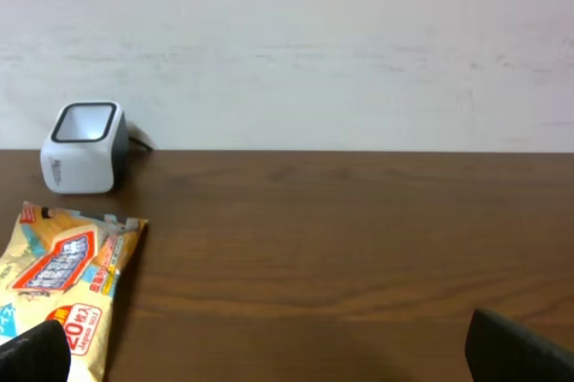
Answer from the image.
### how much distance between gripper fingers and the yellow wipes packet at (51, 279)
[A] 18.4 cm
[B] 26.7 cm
B

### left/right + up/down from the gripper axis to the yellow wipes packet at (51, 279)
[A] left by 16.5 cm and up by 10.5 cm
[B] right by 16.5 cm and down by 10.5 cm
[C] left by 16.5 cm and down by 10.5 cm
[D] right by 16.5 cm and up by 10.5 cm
C

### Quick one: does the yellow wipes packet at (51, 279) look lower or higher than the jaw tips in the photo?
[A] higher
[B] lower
A

